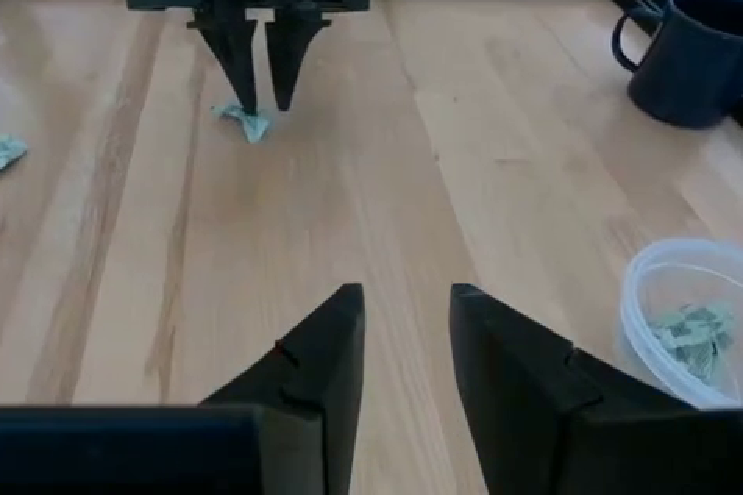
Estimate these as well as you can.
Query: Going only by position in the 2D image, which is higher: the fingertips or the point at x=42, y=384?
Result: the fingertips
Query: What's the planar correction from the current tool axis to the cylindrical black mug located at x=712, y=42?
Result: right: 28.1 centimeters, up: 4.5 centimeters
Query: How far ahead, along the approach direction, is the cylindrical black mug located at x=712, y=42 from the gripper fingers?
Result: about 33.8 centimeters
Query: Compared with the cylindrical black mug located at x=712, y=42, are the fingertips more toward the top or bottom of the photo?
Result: bottom
